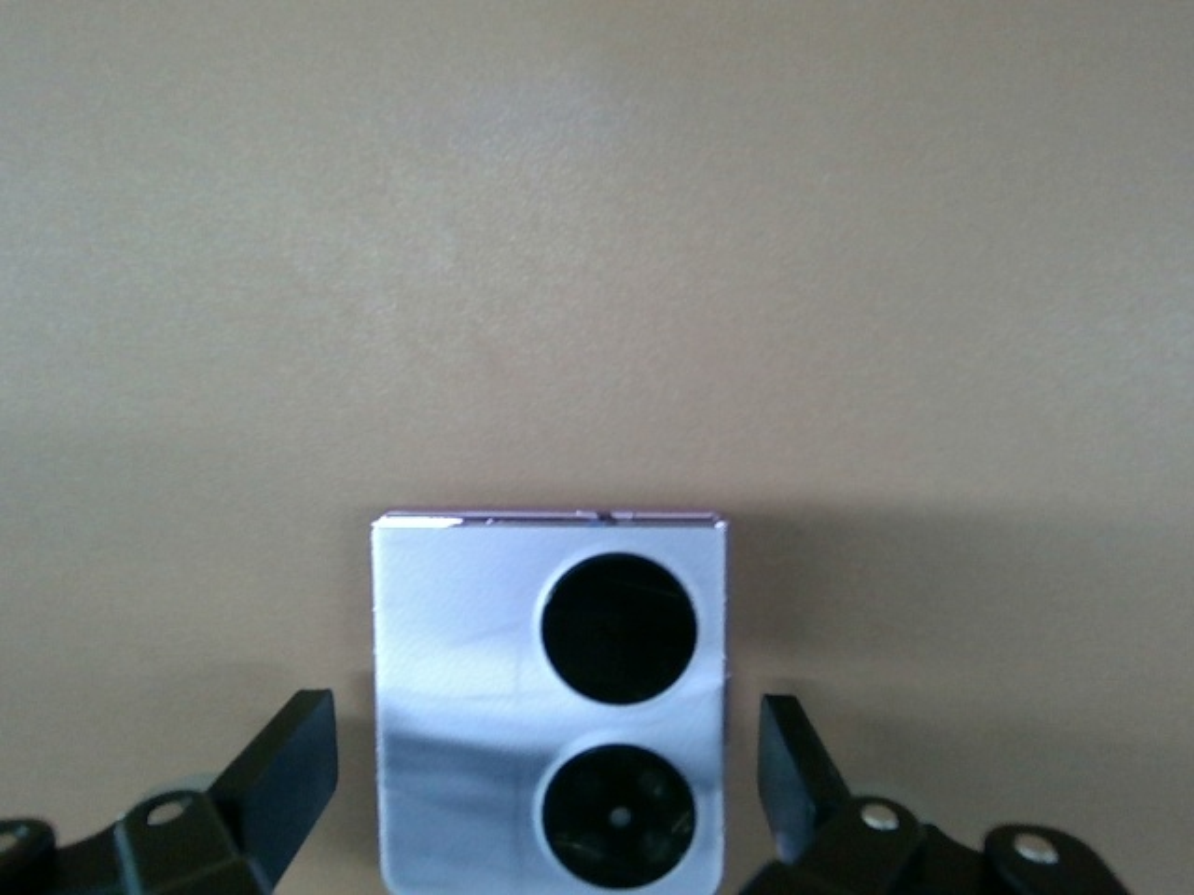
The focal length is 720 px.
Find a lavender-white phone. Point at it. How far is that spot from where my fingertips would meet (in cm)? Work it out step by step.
Where the fingertips would meet: at (554, 713), depth ≈ 16.4 cm
Lavender-white phone: at (551, 700), depth ≈ 14.8 cm
Forward = object depth − fingertip depth = 14.8 − 16.4 = -1.6 cm
Right of the fingertips ≈ 0.1 cm
Down from the fingertips ≈ -0.9 cm
Straight-line distance = √(forward² + right² + down²) = √((-1.6)² + 0.1² + (-0.9)²) = 1.8 cm
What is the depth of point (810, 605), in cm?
16.4
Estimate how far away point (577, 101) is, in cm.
16.0
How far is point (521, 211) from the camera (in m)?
0.16
